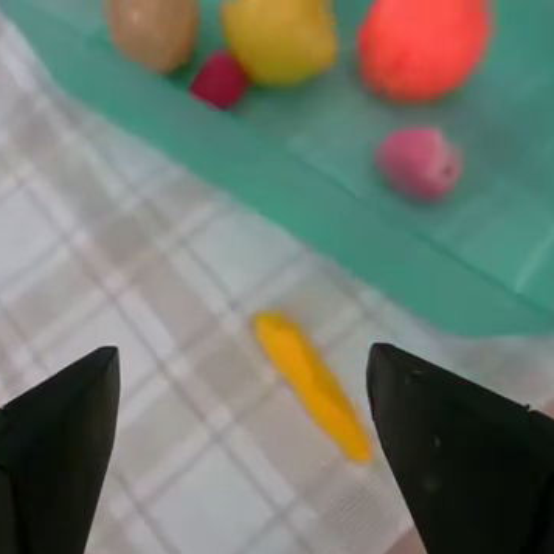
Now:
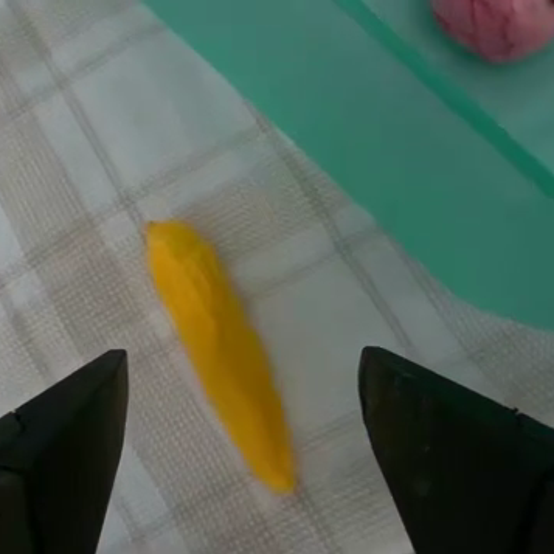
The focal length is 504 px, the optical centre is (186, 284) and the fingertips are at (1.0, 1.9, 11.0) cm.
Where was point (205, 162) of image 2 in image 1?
[277, 276]
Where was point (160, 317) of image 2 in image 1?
[269, 370]
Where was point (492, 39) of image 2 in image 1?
[420, 191]
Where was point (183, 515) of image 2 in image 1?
[307, 494]
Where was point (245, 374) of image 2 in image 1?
[331, 394]
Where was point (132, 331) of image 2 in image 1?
[253, 382]
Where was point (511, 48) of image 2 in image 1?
[432, 195]
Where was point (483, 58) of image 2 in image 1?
[418, 201]
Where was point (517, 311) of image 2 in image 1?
[477, 329]
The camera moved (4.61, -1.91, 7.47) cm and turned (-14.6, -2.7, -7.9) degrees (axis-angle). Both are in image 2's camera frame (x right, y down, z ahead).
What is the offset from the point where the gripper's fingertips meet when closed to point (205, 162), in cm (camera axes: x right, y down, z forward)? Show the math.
Match in image 1: (277, 276)
Lens distortion: small
Without the rotation = (277, 276) rotated by (14.6, 2.7, 7.9) degrees = (315, 159)
Shift in x = 315 - 205 = 110 px
Pixels from centre = 315 - 186 = 129 px
Depth = (focal length * move right - pixels from centre * move ahead) / shift = (504 * 4.61 - 129 * 7.47) / 110 = (2323.44 - 963.63) / 110 = 1359.81 / 110 = 12.4 cm
Right of the camera = (x - centre x) * depth / focal length = (205 - 186) * 12.4 / 504 = 0.5 cm
Down from the camera = (y - centre y) * depth / focal length = (162 - 284) * 12.4 / 504 = -3.0 cm
Offset = (right, down, depth) - fingertips = (0.5, -3.0, 12.4) - (1.0, 1.9, 11.0) = (-0.5, -4.9, 1.4) cm
Between the fingers? no
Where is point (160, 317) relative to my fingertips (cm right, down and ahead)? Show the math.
Match in image 1: (269, 370)
Lens distortion: small
Without the rotation = (269, 370) rotated by (14.6, 2.7, 7.9) degrees = (289, 253)
Shift in x = 289 - 160 = 129 px
Pixels from centre = 289 - 186 = 103 px
Depth = (focal length * move right - pixels from centre * move ahead) / shift = (504 * 4.61 - 103 * 7.47) / 129 = (2323.44 - 769.41) / 129 = 1554.03 / 129 = 12.0 cm
Right of the camera = (x - centre x) * depth / focal length = (160 - 186) * 12.0 / 504 = -0.6 cm
Down from the camera = (y - centre y) * depth / focal length = (317 - 284) * 12.0 / 504 = 0.8 cm
Offset = (right, down, depth) - fingertips = (-0.6, 0.8, 12.0) - (1.0, 1.9, 11.0) = (-1.6, -1.1, 1.0) cm
Between the fingers? maybe
